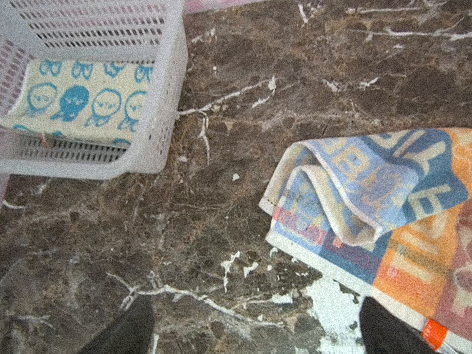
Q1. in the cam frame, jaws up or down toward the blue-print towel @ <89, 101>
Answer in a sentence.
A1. Going by the hand-eye camera, the hand must shift toward the blue-print towel @ <89, 101> up.

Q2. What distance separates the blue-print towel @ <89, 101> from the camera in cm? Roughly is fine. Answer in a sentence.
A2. The blue-print towel @ <89, 101> appears at a camera distance of 32 centimeters.

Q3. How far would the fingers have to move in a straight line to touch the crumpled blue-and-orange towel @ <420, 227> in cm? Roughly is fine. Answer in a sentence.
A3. Distance from the claw tips to the crumpled blue-and-orange towel @ <420, 227> is estimated at 23 centimeters.

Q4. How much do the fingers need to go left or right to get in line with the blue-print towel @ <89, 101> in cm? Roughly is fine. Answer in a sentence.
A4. In the left-right direction, the blue-print towel @ <89, 101> is displaced from the claw by 24 centimeters left.

